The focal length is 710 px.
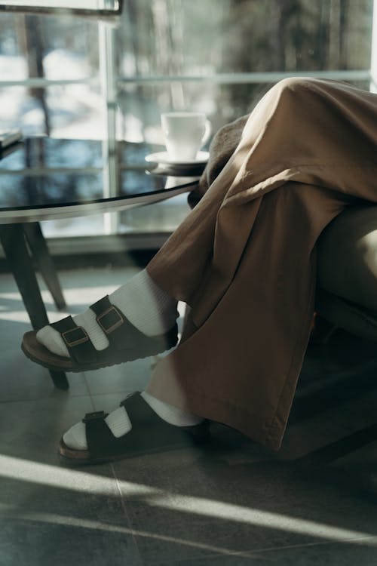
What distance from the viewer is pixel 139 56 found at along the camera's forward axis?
288cm

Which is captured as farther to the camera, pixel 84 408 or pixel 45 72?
pixel 45 72

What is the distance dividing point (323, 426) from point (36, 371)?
657 mm

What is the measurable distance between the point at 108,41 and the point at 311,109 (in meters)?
1.38

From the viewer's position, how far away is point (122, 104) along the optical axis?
2.80 metres

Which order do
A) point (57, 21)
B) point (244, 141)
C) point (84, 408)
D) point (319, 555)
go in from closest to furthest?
1. point (319, 555)
2. point (244, 141)
3. point (84, 408)
4. point (57, 21)

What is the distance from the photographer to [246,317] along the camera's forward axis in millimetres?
1161

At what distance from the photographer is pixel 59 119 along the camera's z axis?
2793 millimetres

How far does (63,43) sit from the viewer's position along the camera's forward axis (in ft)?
8.71

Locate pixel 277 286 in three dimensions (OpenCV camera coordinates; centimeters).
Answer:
(14, 1, 116)

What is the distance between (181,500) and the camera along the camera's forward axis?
44.6 inches

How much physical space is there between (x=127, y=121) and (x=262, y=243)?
189 cm

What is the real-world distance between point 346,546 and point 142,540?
0.29 metres

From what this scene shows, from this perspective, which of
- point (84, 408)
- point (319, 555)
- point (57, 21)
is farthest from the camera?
point (57, 21)

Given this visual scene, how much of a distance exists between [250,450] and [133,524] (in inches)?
11.6

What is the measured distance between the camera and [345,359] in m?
1.70

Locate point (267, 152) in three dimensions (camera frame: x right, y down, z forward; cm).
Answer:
(13, -21, 115)

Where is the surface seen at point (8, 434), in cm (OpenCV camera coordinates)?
(-34, 28, 134)

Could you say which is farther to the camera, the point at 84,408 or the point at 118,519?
the point at 84,408

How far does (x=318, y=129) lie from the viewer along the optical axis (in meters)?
1.18

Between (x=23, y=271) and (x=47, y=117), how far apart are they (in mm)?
1489

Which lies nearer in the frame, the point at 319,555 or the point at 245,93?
the point at 319,555

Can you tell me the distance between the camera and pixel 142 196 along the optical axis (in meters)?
1.35
